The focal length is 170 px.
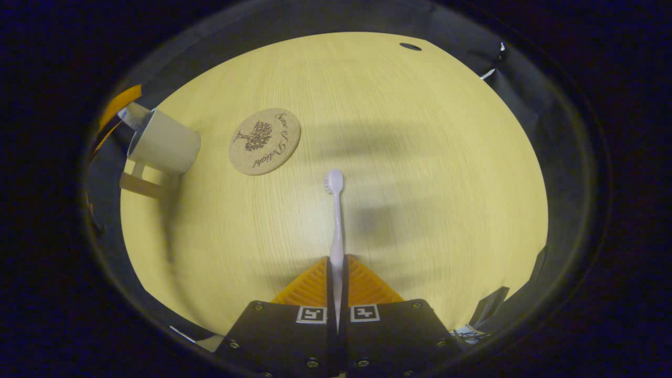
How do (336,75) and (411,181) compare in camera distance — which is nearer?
(411,181)

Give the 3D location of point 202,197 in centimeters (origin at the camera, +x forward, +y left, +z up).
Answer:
(16.7, 15.5, 1.0)

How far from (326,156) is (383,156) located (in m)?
0.054

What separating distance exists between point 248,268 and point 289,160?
131 mm

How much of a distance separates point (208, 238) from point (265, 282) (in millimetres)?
89

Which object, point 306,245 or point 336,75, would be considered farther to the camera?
point 336,75

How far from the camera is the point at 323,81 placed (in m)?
0.176

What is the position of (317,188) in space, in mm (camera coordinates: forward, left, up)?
(157, 12, 17)

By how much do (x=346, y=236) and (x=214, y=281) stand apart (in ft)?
0.569

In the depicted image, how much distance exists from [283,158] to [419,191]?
13.5 cm

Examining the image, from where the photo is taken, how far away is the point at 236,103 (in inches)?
7.19

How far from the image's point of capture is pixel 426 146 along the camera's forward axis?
151 mm

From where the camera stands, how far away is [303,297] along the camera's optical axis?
0.088m

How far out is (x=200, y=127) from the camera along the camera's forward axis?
183 mm

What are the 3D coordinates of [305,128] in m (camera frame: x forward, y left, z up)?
(0.166, 0.027, 0.092)

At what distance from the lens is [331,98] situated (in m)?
0.169

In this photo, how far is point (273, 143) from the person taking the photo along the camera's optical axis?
0.163 m

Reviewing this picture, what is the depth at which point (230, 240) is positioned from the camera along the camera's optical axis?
15.8 cm

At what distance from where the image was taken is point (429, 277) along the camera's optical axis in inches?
5.39

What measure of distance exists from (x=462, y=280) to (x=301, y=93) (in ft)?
1.039
